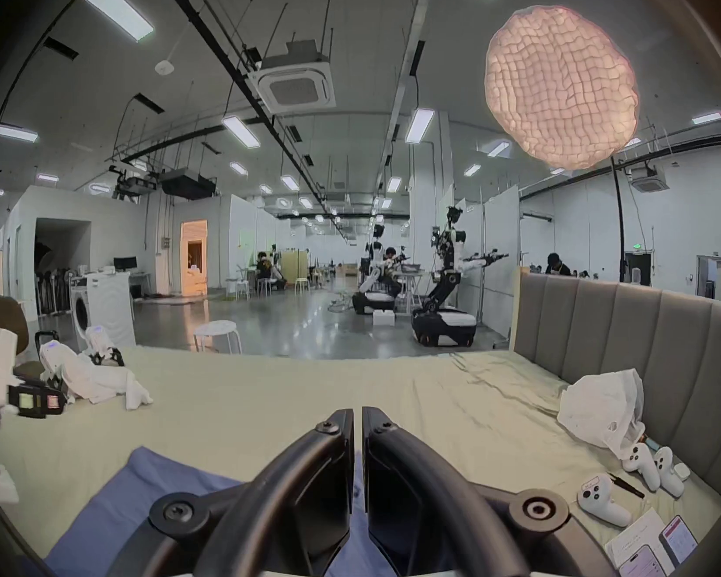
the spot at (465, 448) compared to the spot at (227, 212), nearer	spot at (465, 448)
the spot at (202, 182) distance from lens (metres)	5.65
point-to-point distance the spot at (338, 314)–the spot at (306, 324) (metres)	0.77
